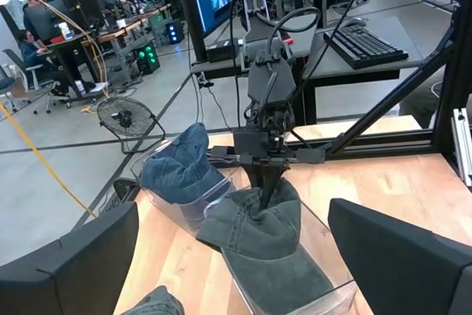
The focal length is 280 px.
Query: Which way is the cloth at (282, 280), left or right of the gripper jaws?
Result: right
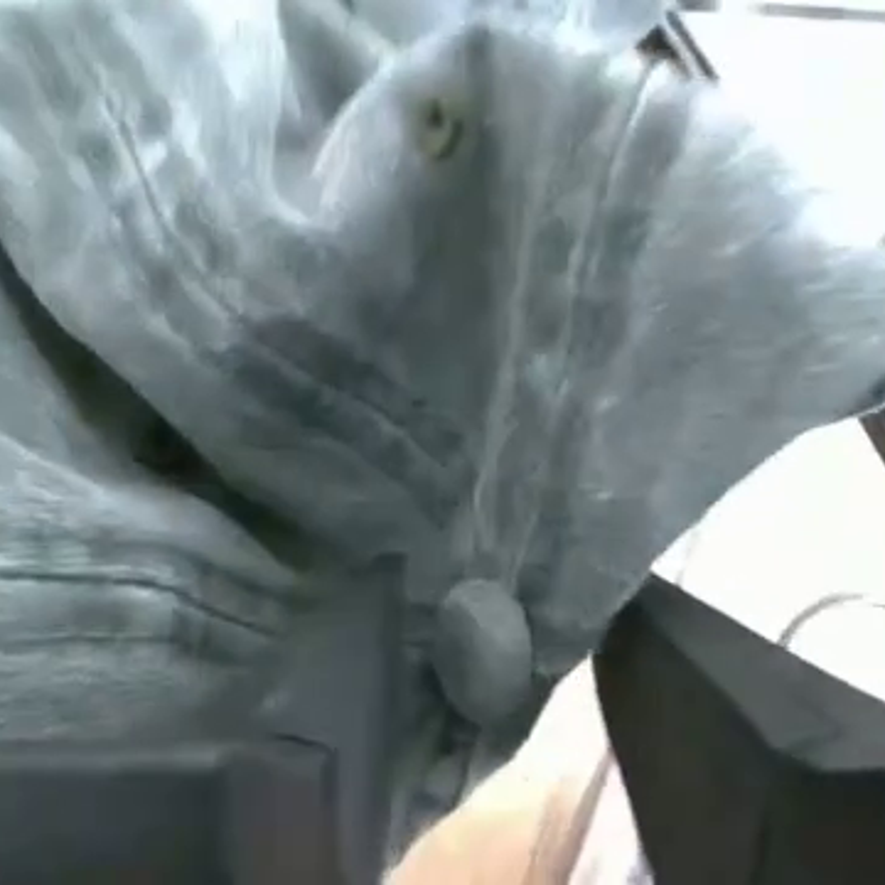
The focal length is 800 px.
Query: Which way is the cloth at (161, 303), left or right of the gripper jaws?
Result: left
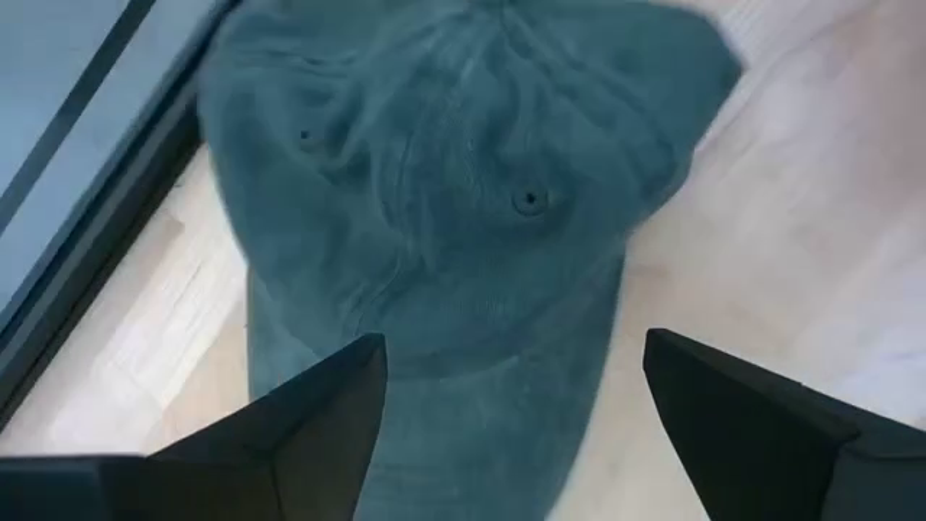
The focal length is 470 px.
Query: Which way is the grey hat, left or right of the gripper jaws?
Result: left
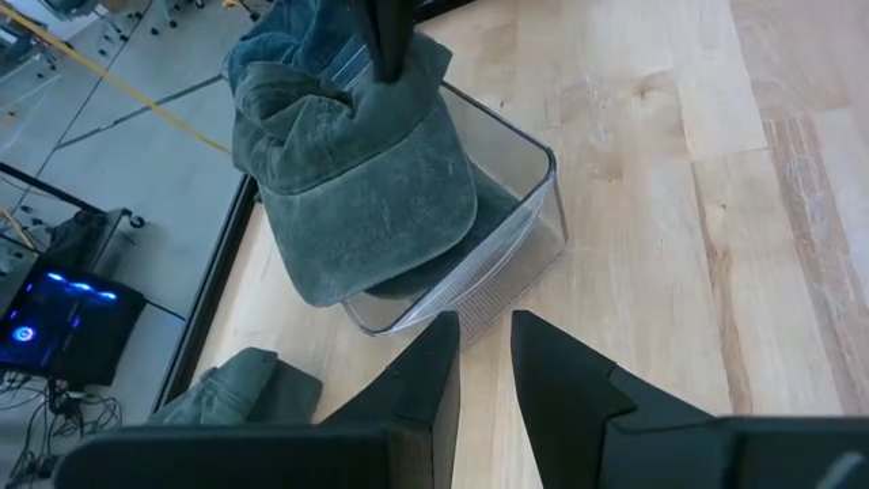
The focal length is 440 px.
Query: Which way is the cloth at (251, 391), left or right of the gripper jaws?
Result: left
